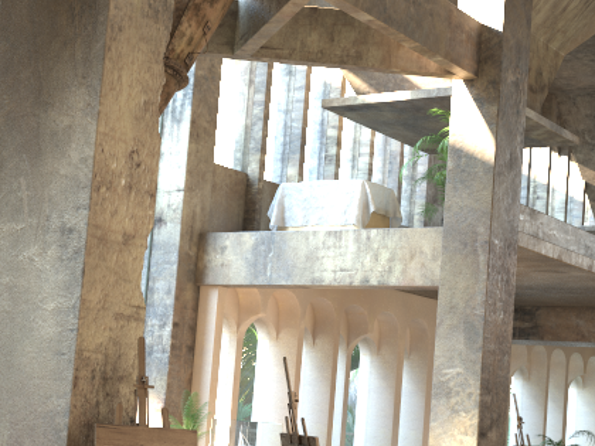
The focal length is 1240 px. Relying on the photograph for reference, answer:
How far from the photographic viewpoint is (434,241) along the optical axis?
586 inches

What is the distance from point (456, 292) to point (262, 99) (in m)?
5.29

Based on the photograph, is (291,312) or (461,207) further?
(291,312)

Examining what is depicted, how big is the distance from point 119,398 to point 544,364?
60.7 feet

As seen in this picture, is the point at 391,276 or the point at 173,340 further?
the point at 173,340

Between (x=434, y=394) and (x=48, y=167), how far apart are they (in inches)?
275

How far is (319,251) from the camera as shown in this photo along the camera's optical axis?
15821mm

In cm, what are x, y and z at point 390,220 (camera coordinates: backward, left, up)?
(-1694, -126, 3)

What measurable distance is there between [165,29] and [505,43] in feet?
21.8

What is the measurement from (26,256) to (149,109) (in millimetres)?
1303

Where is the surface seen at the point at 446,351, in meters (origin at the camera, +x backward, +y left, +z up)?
(-14.10, -1.70, -1.47)

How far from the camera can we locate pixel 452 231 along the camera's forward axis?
14.3m

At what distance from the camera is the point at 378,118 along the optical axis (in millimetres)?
18693

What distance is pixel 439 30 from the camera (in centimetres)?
1374

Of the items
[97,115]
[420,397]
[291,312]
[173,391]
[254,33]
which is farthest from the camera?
[420,397]

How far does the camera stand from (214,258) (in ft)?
55.1

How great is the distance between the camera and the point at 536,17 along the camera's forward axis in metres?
19.3

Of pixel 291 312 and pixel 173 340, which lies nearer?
pixel 173 340

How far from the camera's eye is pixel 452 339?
1408cm

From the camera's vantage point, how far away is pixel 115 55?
27.2 ft

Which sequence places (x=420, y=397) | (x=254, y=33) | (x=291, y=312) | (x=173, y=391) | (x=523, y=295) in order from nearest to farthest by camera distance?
(x=254, y=33)
(x=173, y=391)
(x=291, y=312)
(x=523, y=295)
(x=420, y=397)

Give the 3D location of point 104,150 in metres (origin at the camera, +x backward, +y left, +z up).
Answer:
(-8.17, 1.27, 0.47)

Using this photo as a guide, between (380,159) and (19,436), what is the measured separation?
184 feet
